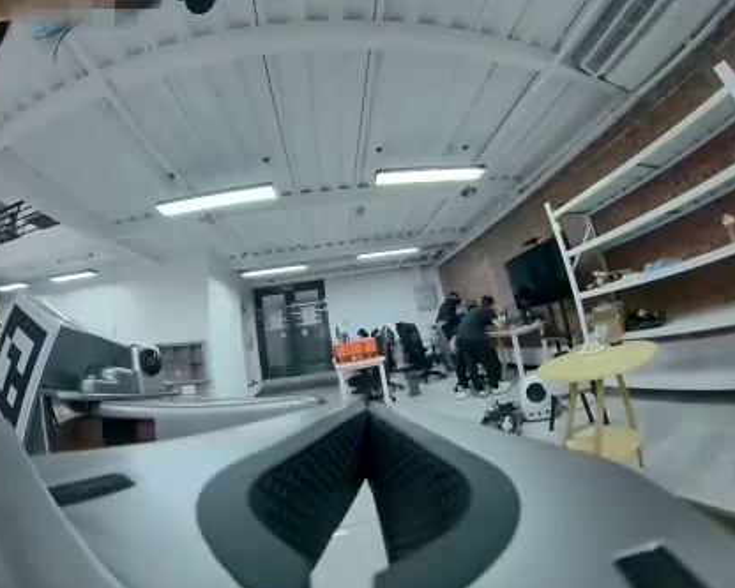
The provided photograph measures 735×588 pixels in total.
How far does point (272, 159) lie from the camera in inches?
90.46

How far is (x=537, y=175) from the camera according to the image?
2.867m

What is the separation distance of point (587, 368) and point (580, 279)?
2067mm

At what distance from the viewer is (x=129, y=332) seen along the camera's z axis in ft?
11.529

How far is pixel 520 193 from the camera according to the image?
3246 mm

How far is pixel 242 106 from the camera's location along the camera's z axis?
1611mm

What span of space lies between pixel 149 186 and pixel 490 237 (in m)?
4.777

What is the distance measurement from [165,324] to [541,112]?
565.5cm

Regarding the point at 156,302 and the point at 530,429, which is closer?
the point at 530,429

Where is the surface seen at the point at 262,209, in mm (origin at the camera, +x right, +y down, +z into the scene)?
(-1217, -961, 2863)

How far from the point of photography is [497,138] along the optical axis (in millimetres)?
2339

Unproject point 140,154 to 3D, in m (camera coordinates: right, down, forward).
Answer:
(-2.000, -1.168, 1.731)

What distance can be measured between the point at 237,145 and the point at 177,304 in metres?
2.917

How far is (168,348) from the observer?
3.573 metres

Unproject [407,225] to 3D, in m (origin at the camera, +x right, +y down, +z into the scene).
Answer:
(0.690, -1.189, 4.486)

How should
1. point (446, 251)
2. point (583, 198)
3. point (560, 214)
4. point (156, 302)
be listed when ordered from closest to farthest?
point (583, 198) → point (560, 214) → point (156, 302) → point (446, 251)

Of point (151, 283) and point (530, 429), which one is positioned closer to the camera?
point (530, 429)

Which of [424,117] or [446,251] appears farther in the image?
[446,251]

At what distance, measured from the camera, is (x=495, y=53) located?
124.7cm

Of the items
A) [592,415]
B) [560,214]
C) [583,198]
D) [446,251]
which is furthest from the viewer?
[446,251]

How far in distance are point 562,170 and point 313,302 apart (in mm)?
4579

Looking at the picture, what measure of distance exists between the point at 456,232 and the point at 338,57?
399.9 centimetres

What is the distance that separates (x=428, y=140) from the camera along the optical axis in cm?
237.2
